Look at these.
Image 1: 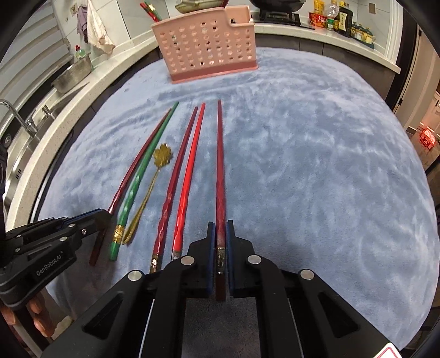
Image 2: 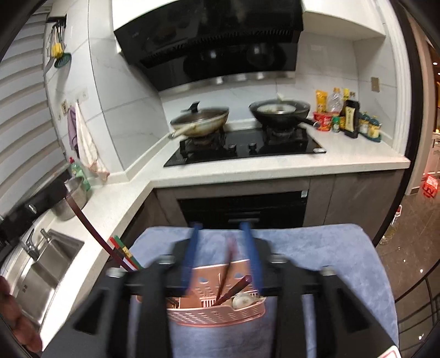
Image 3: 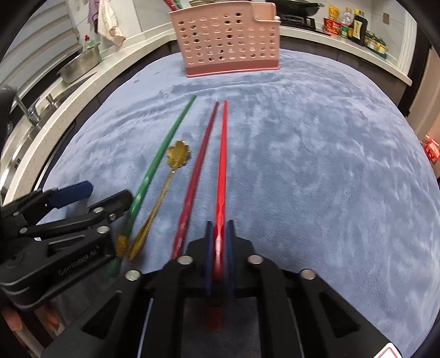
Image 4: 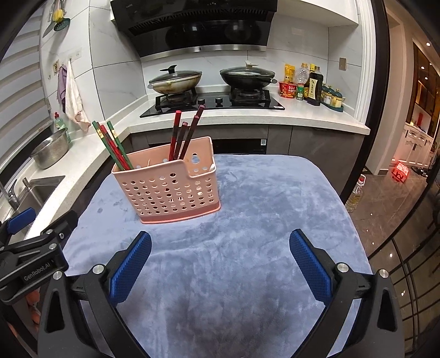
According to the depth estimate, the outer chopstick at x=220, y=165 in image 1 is 17 centimeters from the camera.
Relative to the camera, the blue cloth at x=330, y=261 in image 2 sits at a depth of 31 centimeters.
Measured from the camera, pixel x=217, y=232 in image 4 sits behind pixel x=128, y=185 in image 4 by 4 centimeters.
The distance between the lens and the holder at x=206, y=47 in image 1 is 24 centimeters.
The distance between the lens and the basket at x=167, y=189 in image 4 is 30 centimeters.
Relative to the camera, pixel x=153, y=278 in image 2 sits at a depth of 6 centimeters.
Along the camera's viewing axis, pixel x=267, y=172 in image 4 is 45 centimeters out.
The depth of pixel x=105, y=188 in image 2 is 74 centimeters.
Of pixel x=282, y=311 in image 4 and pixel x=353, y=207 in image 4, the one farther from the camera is pixel x=353, y=207 in image 4.
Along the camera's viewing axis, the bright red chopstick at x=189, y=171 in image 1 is 17 centimeters out.
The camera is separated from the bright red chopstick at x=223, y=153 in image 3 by 16 centimeters.
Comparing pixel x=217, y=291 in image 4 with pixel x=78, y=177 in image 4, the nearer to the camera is pixel x=217, y=291 in image 4.
